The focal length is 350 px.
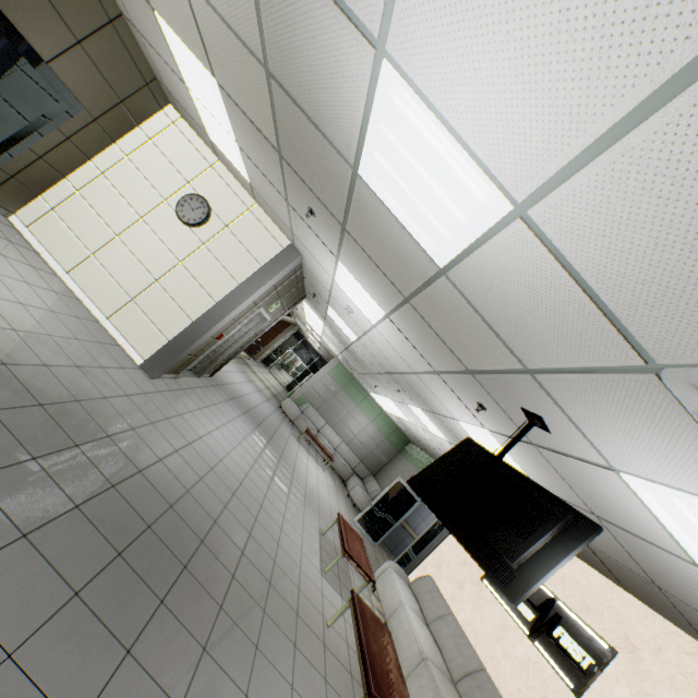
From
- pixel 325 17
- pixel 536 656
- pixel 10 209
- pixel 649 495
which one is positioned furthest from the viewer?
pixel 10 209

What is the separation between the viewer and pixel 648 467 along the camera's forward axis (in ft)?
7.48

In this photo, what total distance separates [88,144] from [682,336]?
25.6ft

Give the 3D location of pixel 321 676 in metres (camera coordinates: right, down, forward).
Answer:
(-0.30, 3.50, 3.73)

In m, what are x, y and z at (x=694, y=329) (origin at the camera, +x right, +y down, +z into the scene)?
(1.36, -0.08, 1.38)

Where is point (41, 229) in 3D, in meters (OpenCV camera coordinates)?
(-5.10, -1.98, 5.79)

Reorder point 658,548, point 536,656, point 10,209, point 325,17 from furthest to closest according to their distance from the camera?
point 10,209 > point 536,656 > point 658,548 > point 325,17

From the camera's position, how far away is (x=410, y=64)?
157cm

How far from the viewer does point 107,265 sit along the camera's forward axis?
586 centimetres

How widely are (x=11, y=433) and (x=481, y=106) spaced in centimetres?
380

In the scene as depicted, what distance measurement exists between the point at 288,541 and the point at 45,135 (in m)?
7.13

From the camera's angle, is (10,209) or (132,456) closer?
(132,456)

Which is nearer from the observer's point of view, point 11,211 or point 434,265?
point 434,265

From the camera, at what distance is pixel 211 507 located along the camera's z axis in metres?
4.38

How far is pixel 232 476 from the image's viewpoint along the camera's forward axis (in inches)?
223

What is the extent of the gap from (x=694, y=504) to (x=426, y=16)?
3021mm

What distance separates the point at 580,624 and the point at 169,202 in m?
9.01

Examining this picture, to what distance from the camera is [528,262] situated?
1844mm

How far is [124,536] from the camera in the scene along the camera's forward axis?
2912mm

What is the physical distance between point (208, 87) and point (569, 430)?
5.04 metres

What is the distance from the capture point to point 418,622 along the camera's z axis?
5930 millimetres

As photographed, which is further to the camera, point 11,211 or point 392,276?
point 11,211

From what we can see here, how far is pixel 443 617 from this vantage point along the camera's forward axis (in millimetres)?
6273
